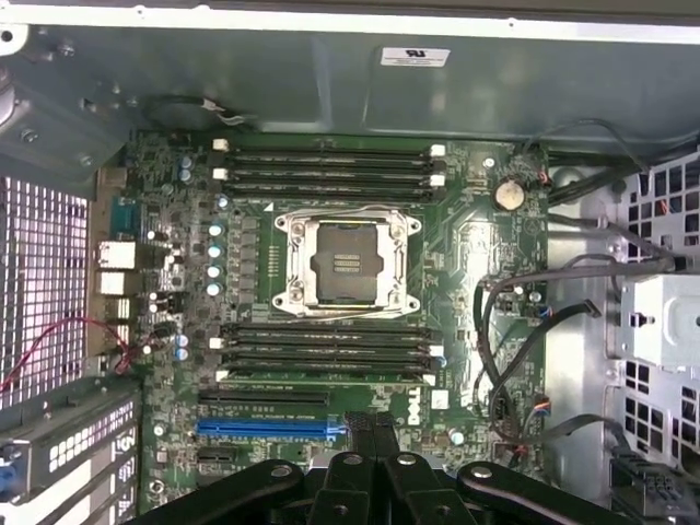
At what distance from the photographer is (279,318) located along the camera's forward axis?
309mm

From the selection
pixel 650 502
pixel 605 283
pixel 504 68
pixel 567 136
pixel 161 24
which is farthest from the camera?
pixel 605 283

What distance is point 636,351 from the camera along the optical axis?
231 millimetres

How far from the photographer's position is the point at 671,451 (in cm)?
27.5

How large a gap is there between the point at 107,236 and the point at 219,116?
0.111 metres

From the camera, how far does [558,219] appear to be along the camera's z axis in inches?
12.77

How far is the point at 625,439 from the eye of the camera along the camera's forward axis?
30.7 centimetres

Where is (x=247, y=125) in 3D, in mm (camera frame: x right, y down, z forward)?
(-72, -101, 304)

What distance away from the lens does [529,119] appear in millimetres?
275

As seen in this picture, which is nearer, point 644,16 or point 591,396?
point 644,16

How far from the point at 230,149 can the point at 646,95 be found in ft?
0.832

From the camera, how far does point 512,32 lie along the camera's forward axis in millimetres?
164

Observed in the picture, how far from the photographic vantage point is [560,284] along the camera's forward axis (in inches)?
12.33

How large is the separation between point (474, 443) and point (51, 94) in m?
0.326

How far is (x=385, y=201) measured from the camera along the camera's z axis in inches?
12.19

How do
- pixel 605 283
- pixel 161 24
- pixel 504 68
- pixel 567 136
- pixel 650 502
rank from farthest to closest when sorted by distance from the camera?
pixel 605 283, pixel 567 136, pixel 650 502, pixel 504 68, pixel 161 24

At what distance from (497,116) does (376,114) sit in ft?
0.252

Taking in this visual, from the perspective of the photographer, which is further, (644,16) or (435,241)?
(435,241)

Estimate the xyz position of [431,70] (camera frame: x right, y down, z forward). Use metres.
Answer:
(0.041, -0.098, 0.214)

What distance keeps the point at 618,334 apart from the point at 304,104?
0.286m

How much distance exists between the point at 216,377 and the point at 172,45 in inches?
8.44

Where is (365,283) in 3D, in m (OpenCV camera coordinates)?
(0.012, 0.012, 0.307)

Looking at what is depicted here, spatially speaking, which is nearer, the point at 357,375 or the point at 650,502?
the point at 650,502
